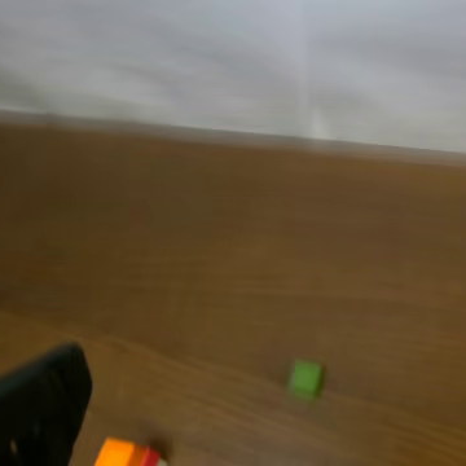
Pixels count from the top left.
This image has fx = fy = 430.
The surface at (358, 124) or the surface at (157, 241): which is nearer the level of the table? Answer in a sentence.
Of the surface at (358, 124) and the surface at (157, 241), the surface at (157, 241) is lower.
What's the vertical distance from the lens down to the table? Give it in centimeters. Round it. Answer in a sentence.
The camera is 43 centimetres above the table.
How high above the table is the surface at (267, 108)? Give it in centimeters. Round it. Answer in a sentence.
Measured up from the table, the surface at (267, 108) is at 4 centimetres.
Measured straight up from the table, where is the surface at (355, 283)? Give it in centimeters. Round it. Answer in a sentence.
Measured up from the table, the surface at (355, 283) is at 0 centimetres.
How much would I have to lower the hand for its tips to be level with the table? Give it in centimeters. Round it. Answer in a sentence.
The fingertips are 34 centimetres off the table.
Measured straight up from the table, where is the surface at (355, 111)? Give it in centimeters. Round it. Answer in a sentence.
The surface at (355, 111) is 5 centimetres above the table.
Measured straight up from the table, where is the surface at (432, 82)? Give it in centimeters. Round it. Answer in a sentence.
Measured up from the table, the surface at (432, 82) is at 11 centimetres.
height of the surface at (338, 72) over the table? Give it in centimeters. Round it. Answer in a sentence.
The surface at (338, 72) is 11 centimetres above the table.
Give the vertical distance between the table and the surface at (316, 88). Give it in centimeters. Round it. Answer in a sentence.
Measured up from the table, the surface at (316, 88) is at 8 centimetres.
